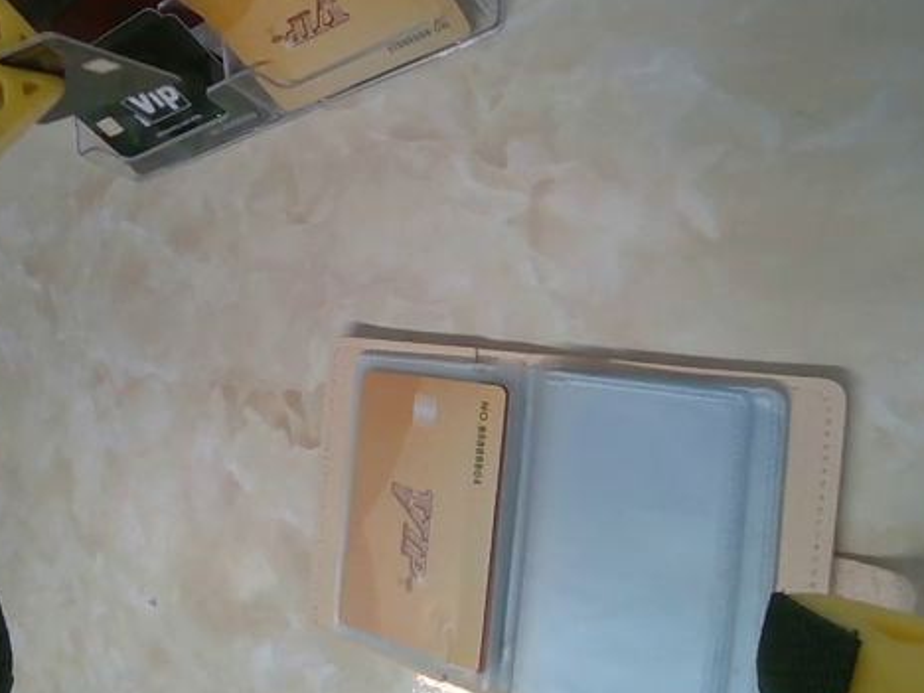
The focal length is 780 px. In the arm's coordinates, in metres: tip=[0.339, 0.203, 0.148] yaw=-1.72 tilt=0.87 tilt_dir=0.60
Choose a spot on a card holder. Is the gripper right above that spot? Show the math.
Card holder: at (650, 551)
Going straight down, the gripper lands at: (710, 535)
Gap right in the image ≈ -0.016 m
Gap up in the image ≈ -0.004 m
Image right, in the arm's axes = (cos(yaw), sin(yaw)) = (cos(-1.72), sin(-1.72)) = (-0.149, -0.989)
Image up, in the arm's axes = (-sin(yaw), cos(yaw)) = (0.989, -0.149)
Move = gap right × image right + gap up × image up = -0.016 × (-0.149, -0.989) + (-0.004) × (0.989, -0.149) = (-0.002, 0.016) m
New position = tip + move = (0.339, 0.203) + (-0.002, 0.016) = (0.337, 0.219) m
Length of the move = √((-0.002)² + 0.016²) = 0.016 m
Lined up (within 0.02 m)? 0.016 < 0.02, so yes
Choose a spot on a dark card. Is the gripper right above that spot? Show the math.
Dark card: at (154, 105)
Going straight down, the gripper lands at: (710, 535)
Gap right in the image ≈ -0.199 m
Gap up in the image ≈ 0.163 m
Image right, in the arm's axes = (cos(yaw), sin(yaw)) = (cos(-1.72), sin(-1.72)) = (-0.149, -0.989)
Image up, in the arm's axes = (-sin(yaw), cos(yaw)) = (0.989, -0.149)
Move = gap right × image right + gap up × image up = -0.199 × (-0.149, -0.989) + 0.163 × (0.989, -0.149) = (0.191, 0.173) m
New position = tip + move = (0.339, 0.203) + (0.191, 0.173) = (0.530, 0.376) m
Length of the move = √(0.191² + 0.173²) = 0.258 m
Lined up (within 0.02 m)? 0.258 ≥ 0.02, so no
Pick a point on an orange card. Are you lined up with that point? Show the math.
Orange card: at (427, 520)
Going straight down, the gripper lands at: (710, 535)
Gap right in the image ≈ -0.084 m
Gap up in the image ≈ 0.001 m
Image right, in the arm's axes = (cos(yaw), sin(yaw)) = (cos(-1.72), sin(-1.72)) = (-0.149, -0.989)
Image up, in the arm's axes = (-sin(yaw), cos(yaw)) = (0.989, -0.149)
Move = gap right × image right + gap up × image up = -0.084 × (-0.149, -0.989) + 0.001 × (0.989, -0.149) = (0.014, 0.083) m
New position = tip + move = (0.339, 0.203) + (0.014, 0.083) = (0.353, 0.286) m
Length of the move = √(0.014² + 0.083²) = 0.084 m
Lined up (within 0.02 m)? 0.084 ≥ 0.02, so no
